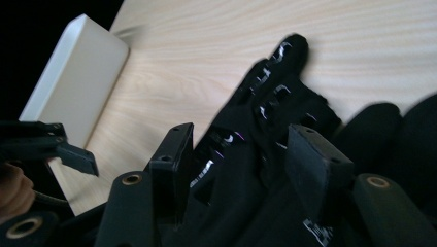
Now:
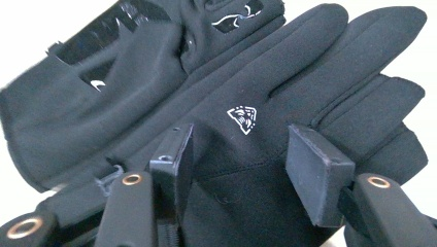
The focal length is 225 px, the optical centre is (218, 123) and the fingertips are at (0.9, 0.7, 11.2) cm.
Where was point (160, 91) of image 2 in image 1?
[248, 206]
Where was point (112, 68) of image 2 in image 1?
[214, 188]
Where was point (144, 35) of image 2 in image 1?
[230, 158]
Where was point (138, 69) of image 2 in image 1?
[230, 188]
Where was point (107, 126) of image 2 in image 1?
[218, 238]
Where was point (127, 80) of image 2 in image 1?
[225, 198]
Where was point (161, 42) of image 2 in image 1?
[242, 163]
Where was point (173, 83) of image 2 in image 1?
[257, 199]
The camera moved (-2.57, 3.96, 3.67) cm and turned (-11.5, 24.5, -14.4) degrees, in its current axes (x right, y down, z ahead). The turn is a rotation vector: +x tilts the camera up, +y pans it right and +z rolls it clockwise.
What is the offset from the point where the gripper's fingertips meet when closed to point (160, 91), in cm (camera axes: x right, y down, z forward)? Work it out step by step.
Same point in image 1: (248, 206)
Lens distortion: small
Without the rotation = (248, 206) rotated by (11.5, -24.5, 14.4) degrees = (135, 153)
Parallax in y = 153 - 91 = 62 px
Pixels from centre = 153 - 123 = 30 px
Depth = (focal length × move down - pixels from centre × move ahead) / parallax = (225 × 3.96 - 30 × 3.67) / 62 = (891 - 110.1) / 62 = 780.9 / 62 = 12.6 cm
Right of the camera = (x - centre x) × depth / focal length = (160 - 218) × 12.6 / 225 = -3.2 cm
Down from the camera = (y - centre y) × depth / focal length = (91 - 123) × 12.6 / 225 = -1.8 cm
From the fingertips = (right, down, depth) - fingertips = (-3.2, -1.8, 12.6) - (0.9, 0.7, 11.2) = (-4.1, -2.5, 1.4) cm
Between the fingers? no
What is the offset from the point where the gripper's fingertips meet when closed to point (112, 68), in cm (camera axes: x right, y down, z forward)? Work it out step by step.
Same point in image 1: (214, 188)
Lens distortion: small
Without the rotation = (214, 188) rotated by (11.5, -24.5, 14.4) degrees = (101, 130)
Parallax in y = 130 - 68 = 62 px
Pixels from centre = 130 - 123 = 7 px
Depth = (focal length × move down - pixels from centre × move ahead) / parallax = (225 × 3.96 - 7 × 3.67) / 62 = (891 - 25.69) / 62 = 865.31 / 62 = 14.0 cm
Right of the camera = (x - centre x) × depth / focal length = (112 - 218) × 14.0 / 225 = -6.6 cm
Down from the camera = (y - centre y) × depth / focal length = (68 - 123) × 14.0 / 225 = -3.4 cm
From the fingertips = (right, down, depth) - fingertips = (-6.6, -3.4, 14.0) - (0.9, 0.7, 11.2) = (-7.5, -4.1, 2.8) cm
Between the fingers? no
